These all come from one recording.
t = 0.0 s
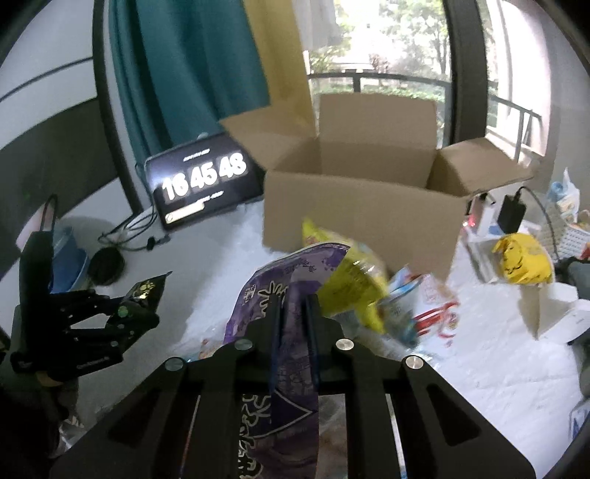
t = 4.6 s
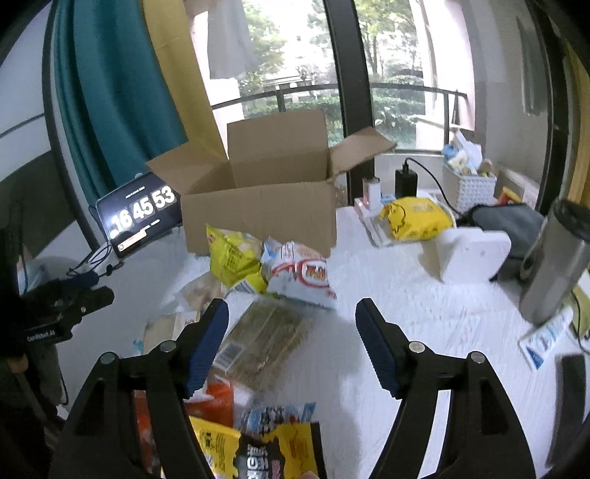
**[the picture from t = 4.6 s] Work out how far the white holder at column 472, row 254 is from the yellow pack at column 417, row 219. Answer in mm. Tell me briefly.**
Roughly 115 mm in a straight line.

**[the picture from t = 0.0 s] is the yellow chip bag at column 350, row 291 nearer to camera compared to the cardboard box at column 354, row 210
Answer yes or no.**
Yes

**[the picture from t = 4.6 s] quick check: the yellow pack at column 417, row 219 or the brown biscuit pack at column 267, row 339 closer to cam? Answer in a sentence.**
The brown biscuit pack is closer to the camera.

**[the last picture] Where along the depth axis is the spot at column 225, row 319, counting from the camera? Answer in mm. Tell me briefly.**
105 mm or so.

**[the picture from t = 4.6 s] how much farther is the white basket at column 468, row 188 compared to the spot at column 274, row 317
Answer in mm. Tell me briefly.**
Looks like 53 mm.

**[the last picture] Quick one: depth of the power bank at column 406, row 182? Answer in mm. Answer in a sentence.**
It's 408 mm away.

